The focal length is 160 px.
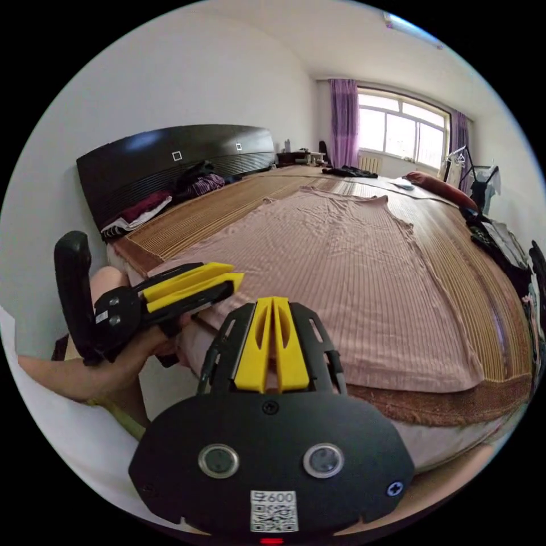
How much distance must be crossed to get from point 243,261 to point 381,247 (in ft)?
0.992

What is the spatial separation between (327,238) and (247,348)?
0.329m

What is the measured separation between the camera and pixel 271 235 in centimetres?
36.7

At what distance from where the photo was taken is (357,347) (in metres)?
0.157

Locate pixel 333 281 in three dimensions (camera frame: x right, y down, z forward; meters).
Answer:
(0.098, 0.004, 0.239)

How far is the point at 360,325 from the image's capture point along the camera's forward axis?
0.584 ft

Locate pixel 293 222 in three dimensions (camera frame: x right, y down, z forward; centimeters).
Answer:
(6.3, -15.4, 41.3)

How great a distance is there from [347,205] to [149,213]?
2.936 feet

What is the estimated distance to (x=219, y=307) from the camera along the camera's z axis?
0.214 metres

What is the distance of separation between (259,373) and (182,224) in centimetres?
58.2

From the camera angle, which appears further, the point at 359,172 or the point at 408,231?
the point at 359,172

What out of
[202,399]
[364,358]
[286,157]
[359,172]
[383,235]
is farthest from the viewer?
[286,157]

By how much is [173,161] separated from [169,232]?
100.3cm

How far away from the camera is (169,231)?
1.549 ft

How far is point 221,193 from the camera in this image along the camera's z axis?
2.512 feet

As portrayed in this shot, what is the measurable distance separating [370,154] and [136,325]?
4.733m

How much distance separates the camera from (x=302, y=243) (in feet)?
1.077

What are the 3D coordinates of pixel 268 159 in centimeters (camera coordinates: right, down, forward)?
(-3.0, -162.4, 182.1)

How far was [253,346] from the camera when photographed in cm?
7.5

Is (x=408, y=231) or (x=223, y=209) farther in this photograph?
(x=223, y=209)

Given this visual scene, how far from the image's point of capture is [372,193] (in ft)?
2.110

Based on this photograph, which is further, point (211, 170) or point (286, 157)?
point (286, 157)

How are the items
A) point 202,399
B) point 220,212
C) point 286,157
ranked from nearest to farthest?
point 202,399, point 220,212, point 286,157
